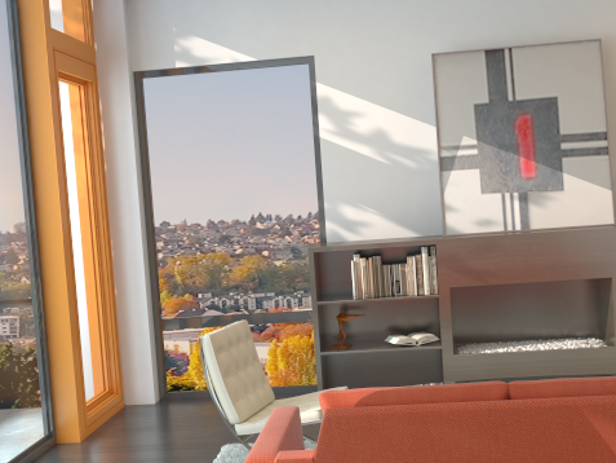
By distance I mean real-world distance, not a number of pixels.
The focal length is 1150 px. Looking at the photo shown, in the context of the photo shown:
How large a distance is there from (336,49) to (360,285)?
6.05ft

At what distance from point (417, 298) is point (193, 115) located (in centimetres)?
231

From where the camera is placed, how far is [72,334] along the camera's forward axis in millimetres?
7543

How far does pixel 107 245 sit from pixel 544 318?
3.26 meters

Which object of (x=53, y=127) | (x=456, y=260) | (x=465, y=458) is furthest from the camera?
(x=456, y=260)

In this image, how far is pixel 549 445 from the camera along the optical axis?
3.91 meters

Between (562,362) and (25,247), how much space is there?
12.3ft

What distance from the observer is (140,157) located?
29.3 feet

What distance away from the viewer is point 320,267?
8651 millimetres

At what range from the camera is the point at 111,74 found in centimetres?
874

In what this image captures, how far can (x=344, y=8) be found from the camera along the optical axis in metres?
8.71

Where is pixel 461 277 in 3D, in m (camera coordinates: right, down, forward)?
(1.07, 0.32, 8.05)

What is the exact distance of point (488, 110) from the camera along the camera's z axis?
8.45 m

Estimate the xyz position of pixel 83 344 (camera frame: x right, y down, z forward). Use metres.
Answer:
(-1.62, 0.81, 8.14)

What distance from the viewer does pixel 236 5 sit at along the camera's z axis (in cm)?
877

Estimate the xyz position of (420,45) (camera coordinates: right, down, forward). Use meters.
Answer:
(0.83, -1.38, 8.68)

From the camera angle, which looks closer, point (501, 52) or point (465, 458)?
point (465, 458)

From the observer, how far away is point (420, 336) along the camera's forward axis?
8216 millimetres

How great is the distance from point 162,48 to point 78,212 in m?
1.49

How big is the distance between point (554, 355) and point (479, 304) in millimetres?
619

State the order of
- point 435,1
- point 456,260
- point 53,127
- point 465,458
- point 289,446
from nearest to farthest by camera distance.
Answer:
point 465,458
point 289,446
point 53,127
point 456,260
point 435,1

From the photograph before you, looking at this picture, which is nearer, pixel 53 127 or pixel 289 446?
pixel 289 446

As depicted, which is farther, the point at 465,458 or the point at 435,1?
the point at 435,1
